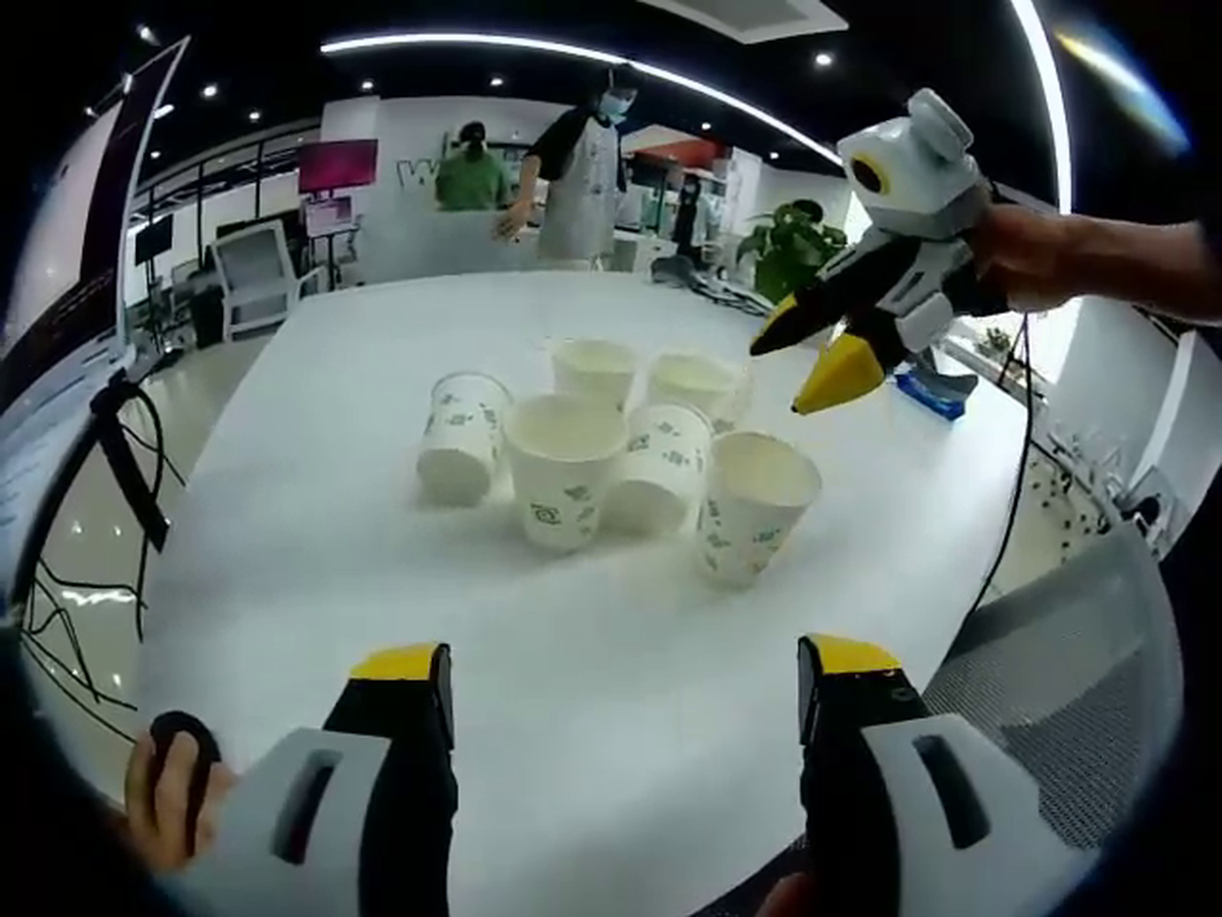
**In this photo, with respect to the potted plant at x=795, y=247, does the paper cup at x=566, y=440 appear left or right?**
Left

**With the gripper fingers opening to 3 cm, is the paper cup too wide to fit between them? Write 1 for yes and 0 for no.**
1

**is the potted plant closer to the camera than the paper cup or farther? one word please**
Farther

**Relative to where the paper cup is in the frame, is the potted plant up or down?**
Up

